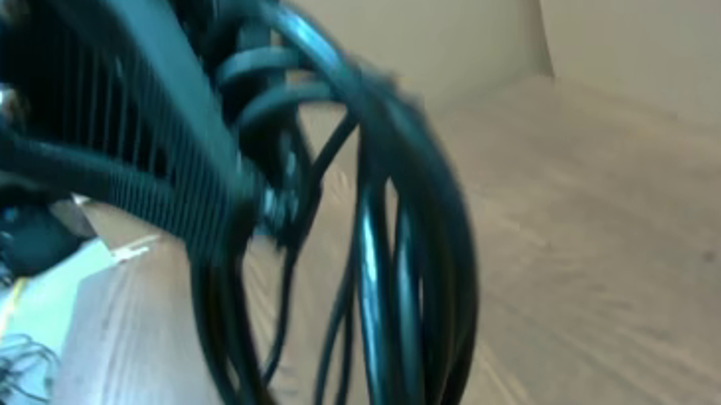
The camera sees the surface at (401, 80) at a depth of 103.8 cm.
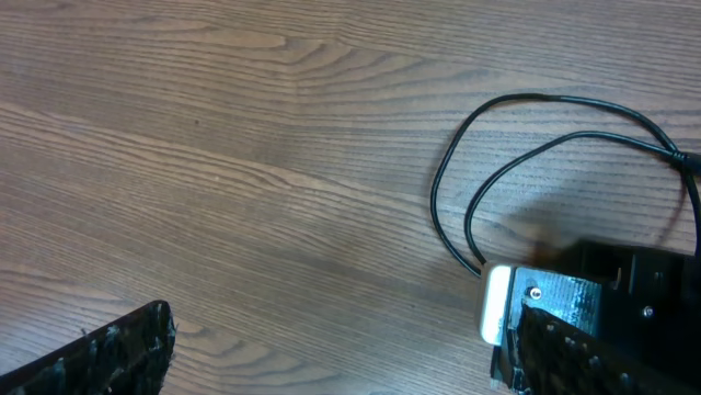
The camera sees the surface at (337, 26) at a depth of 32.9 cm.
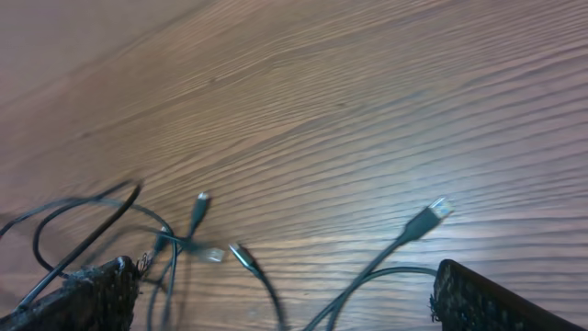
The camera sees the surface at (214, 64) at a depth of 40.4 cm.
